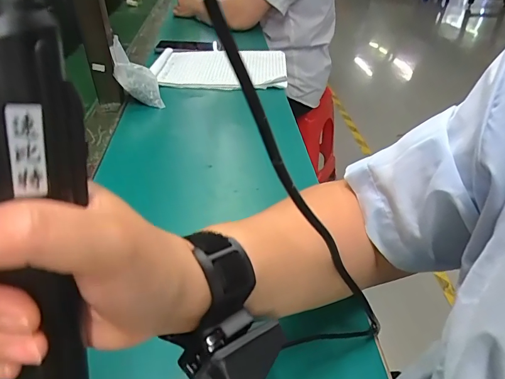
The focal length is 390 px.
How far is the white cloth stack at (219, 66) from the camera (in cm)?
89.4
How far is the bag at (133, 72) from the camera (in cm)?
73.6
